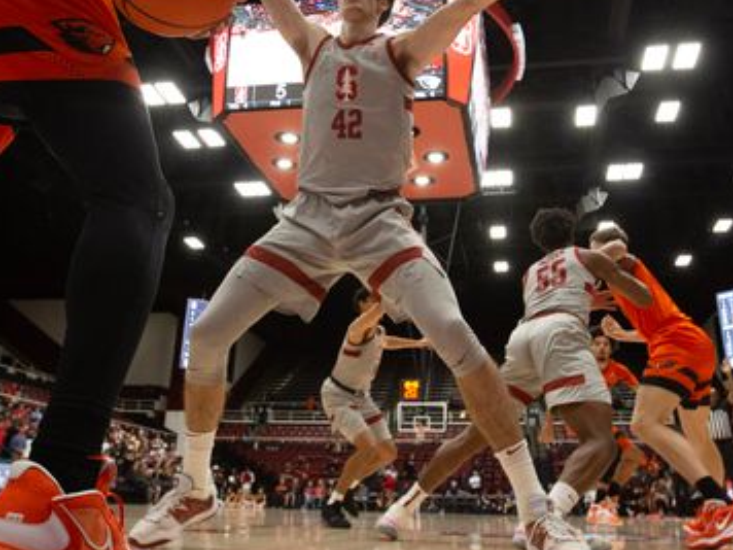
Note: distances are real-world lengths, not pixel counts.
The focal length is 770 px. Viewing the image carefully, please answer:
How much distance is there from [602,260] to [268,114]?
3676mm

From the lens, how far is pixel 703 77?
11.9 m

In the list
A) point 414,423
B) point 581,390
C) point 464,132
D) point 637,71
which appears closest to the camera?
point 581,390

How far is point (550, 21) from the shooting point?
30.6ft

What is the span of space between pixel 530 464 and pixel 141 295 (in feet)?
5.19

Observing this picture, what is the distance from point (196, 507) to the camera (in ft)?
9.32

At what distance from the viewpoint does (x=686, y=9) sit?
953 cm

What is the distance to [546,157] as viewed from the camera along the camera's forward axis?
14.3m

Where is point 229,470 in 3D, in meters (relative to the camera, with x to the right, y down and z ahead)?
(-4.11, 5.75, 24.37)

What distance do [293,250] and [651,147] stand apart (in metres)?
13.3

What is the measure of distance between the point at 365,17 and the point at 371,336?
351cm

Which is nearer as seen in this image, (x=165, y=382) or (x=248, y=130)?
(x=248, y=130)

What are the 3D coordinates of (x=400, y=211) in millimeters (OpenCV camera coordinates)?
(110, -212, 2448)

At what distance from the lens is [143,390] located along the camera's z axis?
89.8ft

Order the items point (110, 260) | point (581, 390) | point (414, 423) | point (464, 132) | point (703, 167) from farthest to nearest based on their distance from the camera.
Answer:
1. point (414, 423)
2. point (703, 167)
3. point (464, 132)
4. point (581, 390)
5. point (110, 260)

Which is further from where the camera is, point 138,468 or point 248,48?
point 138,468

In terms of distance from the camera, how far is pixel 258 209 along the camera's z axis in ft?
59.0

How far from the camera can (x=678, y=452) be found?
454 centimetres

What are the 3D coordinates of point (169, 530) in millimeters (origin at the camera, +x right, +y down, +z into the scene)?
(-651, 829, 2715)

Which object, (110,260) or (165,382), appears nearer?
(110,260)

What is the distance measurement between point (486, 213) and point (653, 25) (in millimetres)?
8131

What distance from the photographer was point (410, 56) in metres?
2.54

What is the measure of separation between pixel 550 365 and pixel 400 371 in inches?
1084
